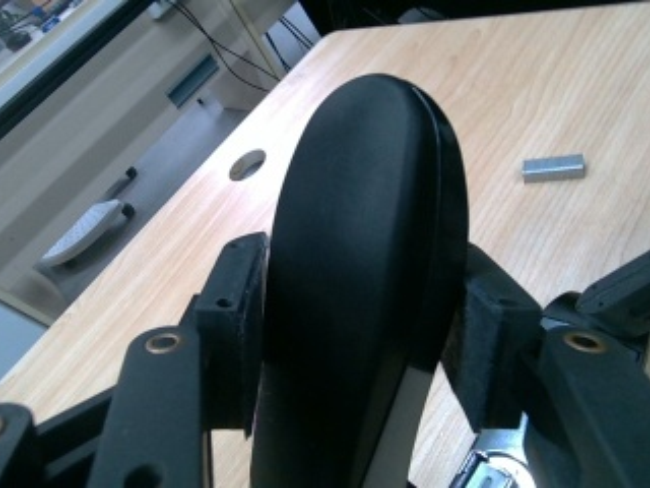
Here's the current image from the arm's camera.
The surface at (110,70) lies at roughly one thousand three hundred ten millimetres from the camera.
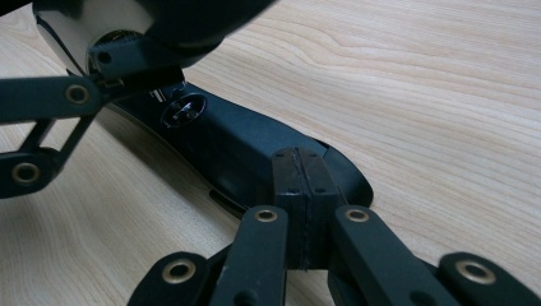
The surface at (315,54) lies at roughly one hundred ninety-seven millimetres from the camera.
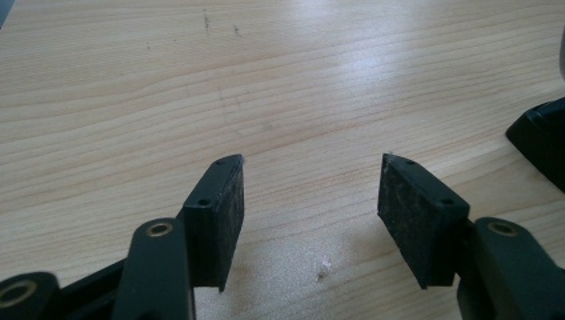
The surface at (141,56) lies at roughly one hundred ninety-seven millimetres from the camera.
